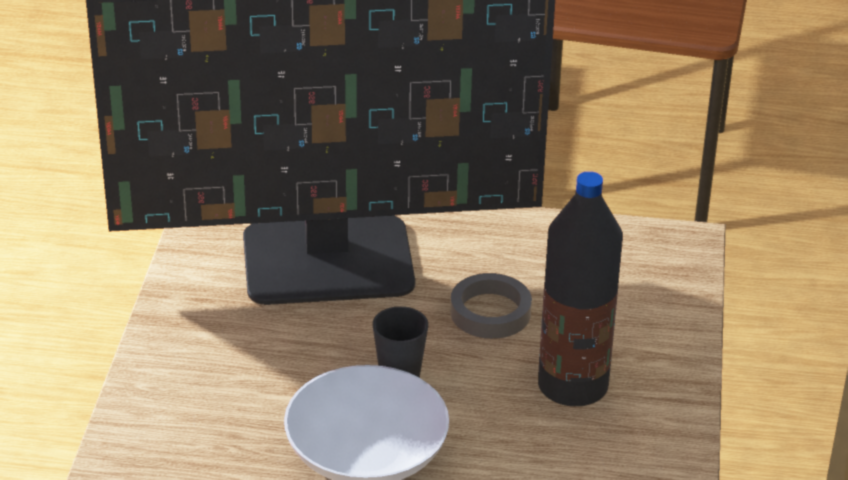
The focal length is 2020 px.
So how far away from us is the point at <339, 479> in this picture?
Around 7.6 feet

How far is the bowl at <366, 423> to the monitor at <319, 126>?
Around 1.3 feet

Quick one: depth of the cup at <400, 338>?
Around 8.2 feet

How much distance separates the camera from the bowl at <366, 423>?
Around 8.0 feet

